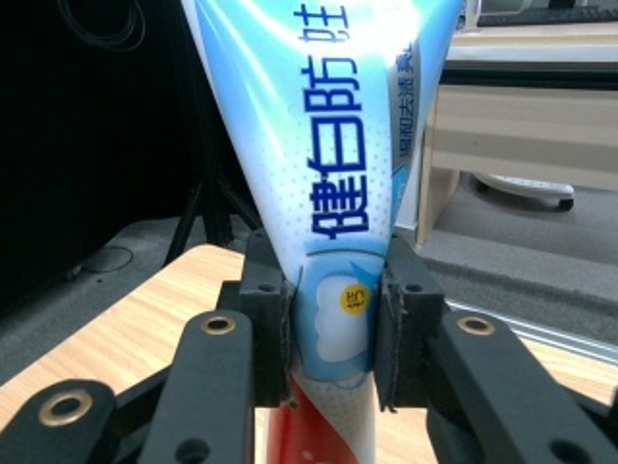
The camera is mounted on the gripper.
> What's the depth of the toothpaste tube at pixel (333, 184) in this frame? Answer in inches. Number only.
3.1
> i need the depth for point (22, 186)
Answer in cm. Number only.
120.1
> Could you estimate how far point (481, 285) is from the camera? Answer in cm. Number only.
144.0
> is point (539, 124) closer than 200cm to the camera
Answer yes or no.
Yes
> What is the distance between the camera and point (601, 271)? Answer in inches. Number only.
57.5
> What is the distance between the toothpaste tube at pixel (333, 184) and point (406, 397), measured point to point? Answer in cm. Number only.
4.2
